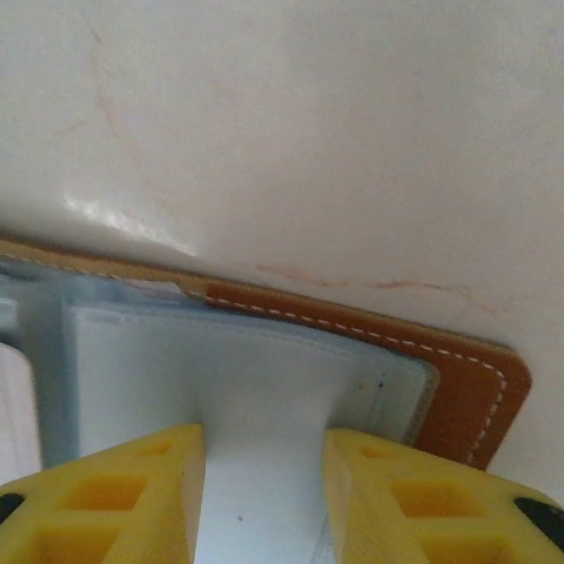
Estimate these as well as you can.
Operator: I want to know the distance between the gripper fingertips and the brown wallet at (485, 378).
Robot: Approximately 1.7 inches.
